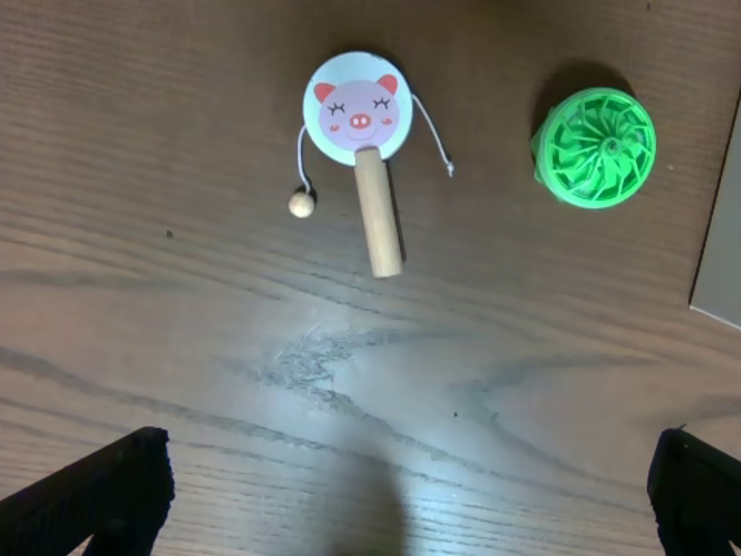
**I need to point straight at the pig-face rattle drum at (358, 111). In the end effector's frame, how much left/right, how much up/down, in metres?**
Left by 0.020 m and up by 0.040 m

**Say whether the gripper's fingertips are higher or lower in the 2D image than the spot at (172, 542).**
Higher

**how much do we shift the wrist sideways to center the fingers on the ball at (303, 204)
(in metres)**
Left by 0.047 m

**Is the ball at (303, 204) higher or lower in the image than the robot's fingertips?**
Higher

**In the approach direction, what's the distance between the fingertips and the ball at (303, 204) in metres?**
About 0.157 m

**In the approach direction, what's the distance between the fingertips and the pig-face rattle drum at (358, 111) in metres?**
About 0.166 m

